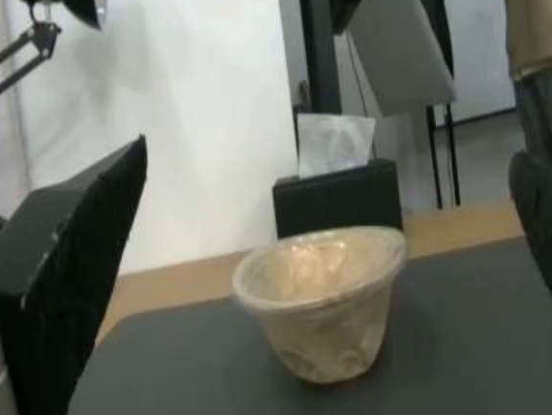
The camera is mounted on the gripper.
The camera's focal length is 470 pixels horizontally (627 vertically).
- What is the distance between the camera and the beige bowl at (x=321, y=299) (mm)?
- Its depth is about 320 millimetres.
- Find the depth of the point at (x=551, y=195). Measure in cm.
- Approximately 11.0 centimetres.
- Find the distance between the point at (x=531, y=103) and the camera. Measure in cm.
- I'd estimate 134.2 centimetres.
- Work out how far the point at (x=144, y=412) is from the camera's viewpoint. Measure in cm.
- The point at (x=144, y=412) sits about 40.7 centimetres away.
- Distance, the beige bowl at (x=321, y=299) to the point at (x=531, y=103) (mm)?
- 1281 millimetres or so.
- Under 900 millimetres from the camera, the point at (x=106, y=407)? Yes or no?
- yes
